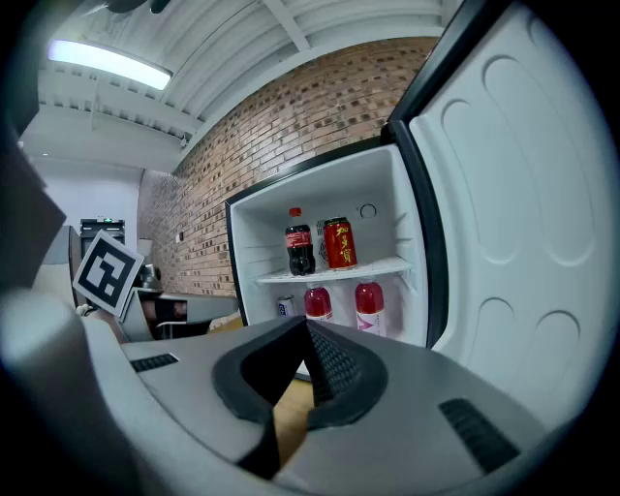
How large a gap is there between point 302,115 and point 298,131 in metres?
0.113

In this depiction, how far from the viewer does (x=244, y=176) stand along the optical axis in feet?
2.838

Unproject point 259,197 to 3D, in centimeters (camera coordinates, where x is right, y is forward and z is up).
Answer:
(-11.9, 31.8, 11.2)

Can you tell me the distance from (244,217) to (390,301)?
46.7cm

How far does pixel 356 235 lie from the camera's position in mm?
421

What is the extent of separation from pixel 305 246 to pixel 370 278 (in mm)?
162

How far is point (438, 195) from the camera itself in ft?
0.373

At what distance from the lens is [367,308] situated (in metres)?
0.299

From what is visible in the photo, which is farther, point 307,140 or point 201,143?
point 201,143

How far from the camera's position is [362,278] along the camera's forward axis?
0.313 m

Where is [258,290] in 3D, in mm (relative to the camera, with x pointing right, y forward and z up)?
(-142, 373, -120)

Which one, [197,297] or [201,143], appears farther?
[201,143]

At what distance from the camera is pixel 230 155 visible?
3.036 ft

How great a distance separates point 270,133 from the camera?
0.770 m

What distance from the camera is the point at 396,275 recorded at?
1.166 ft

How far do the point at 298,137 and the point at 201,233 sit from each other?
1100mm

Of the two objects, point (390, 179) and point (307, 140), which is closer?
point (390, 179)

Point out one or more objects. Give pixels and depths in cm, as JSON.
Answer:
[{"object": "red can", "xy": [339, 242], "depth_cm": 31.7}, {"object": "dark cola bottle", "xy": [300, 242], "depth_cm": 32.4}]
